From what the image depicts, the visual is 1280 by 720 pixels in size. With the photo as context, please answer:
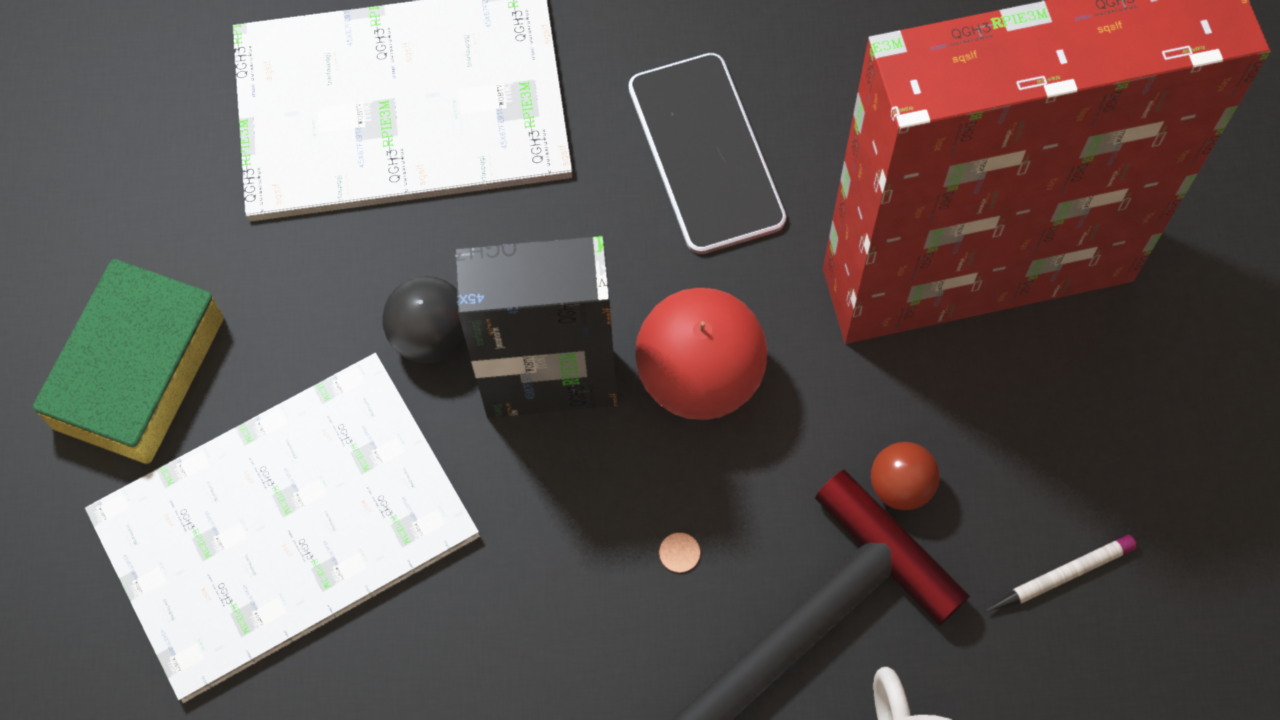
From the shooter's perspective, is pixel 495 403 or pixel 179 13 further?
pixel 179 13

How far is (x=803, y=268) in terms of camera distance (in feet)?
3.86

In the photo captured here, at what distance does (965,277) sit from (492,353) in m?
0.30

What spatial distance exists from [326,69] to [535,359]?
312mm

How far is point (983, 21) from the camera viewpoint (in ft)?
2.99

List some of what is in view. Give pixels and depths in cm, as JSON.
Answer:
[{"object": "book", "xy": [280, 526], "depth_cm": 110.1}, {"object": "phone", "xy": [706, 153], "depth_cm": 120.1}]

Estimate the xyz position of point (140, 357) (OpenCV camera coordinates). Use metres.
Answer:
(-0.320, -0.002, 1.116)

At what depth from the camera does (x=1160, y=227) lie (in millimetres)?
1091

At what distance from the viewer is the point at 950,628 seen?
3.550 ft

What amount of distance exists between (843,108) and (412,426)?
1.234 feet

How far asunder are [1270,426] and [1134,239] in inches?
6.15

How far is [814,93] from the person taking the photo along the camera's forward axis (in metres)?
1.23

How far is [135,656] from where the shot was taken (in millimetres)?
1082

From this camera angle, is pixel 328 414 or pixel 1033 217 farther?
pixel 328 414

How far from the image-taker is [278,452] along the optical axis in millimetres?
1120

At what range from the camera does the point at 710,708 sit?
1040mm

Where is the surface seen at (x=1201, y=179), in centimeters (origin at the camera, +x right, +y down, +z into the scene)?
(38.6, -12.4, 119.7)
